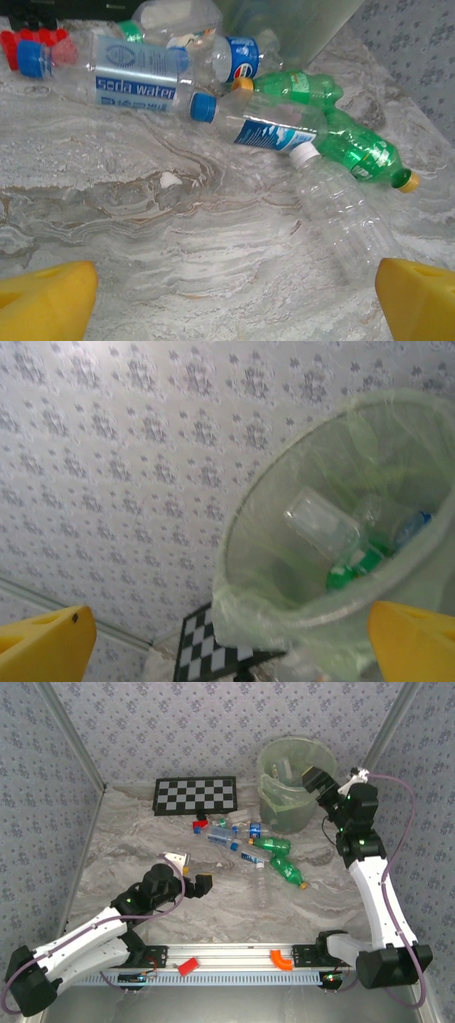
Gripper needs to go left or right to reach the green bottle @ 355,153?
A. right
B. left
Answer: A. right
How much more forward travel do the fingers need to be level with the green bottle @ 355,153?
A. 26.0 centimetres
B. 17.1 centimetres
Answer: A. 26.0 centimetres
